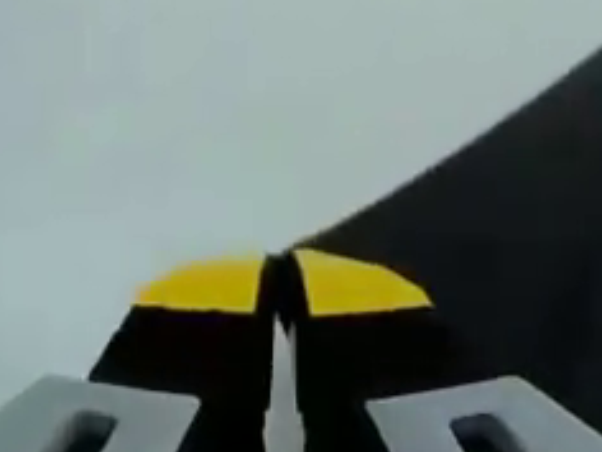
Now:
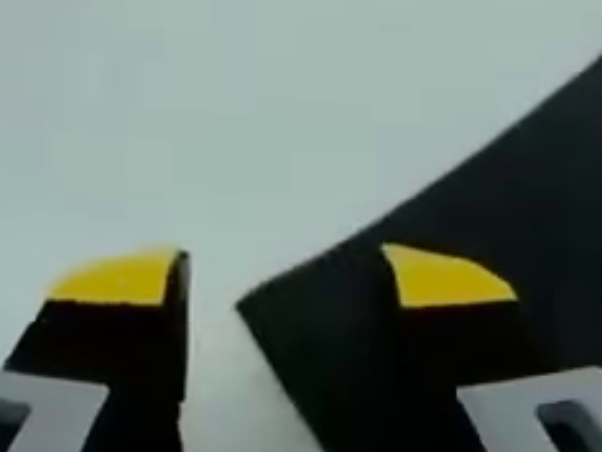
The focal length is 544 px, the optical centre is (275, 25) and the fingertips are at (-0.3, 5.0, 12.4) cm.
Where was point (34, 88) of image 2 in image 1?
[41, 78]
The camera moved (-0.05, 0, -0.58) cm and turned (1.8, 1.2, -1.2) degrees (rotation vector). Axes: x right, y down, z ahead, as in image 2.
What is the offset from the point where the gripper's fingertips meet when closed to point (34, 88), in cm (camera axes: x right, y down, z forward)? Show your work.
Match in image 1: (41, 78)
Lens distortion: too large to triangulate
Estimated depth ~ 29.5 cm
Right of the camera ~ -14.2 cm
Down from the camera ~ 3.7 cm
From the fingertips = (right, down, depth) - fingertips = (-14.2, 3.7, 29.5) - (-0.3, 5.0, 12.4) = (-13.9, -1.3, 17.1) cm
Between the fingers? no
